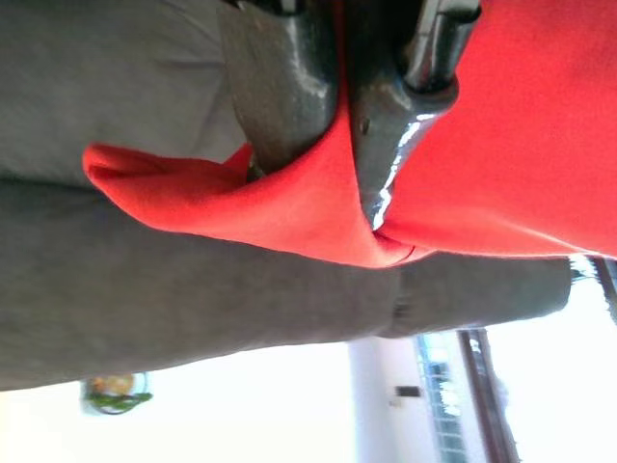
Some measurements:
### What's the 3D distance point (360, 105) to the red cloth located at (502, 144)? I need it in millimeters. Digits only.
57

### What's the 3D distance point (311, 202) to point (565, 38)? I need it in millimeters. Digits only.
70

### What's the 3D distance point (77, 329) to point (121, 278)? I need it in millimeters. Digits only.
69

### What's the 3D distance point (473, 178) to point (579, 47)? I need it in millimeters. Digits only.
35

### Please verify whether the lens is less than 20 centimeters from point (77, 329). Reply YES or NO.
NO

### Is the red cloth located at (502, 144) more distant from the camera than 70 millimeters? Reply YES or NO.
YES

